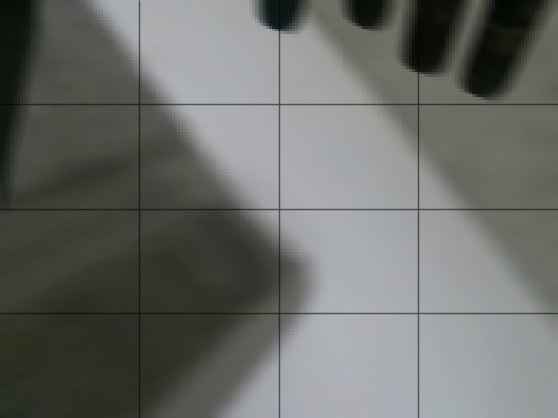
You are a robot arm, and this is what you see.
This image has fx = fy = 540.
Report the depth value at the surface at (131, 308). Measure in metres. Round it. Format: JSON {"answer_m": 0.22}
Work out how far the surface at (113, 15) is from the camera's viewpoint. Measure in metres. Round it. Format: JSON {"answer_m": 0.34}
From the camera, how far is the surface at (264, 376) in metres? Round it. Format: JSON {"answer_m": 0.25}
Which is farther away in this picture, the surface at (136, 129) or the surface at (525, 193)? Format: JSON {"answer": "surface at (525, 193)"}
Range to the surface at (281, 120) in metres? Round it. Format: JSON {"answer_m": 0.42}
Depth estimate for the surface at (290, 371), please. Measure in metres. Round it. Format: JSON {"answer_m": 0.26}
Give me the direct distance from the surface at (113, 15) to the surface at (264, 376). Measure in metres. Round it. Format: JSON {"answer_m": 0.24}
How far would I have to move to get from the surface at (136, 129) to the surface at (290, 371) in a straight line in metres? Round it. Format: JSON {"answer_m": 0.15}
